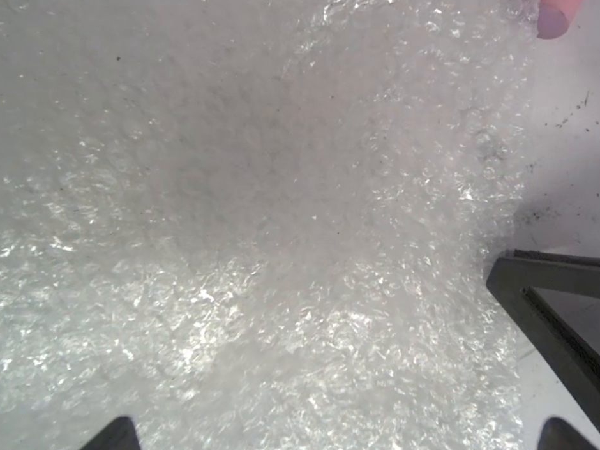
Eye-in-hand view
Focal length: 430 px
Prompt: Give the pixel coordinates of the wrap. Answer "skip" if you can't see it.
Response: (205, 152)

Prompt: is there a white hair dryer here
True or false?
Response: false

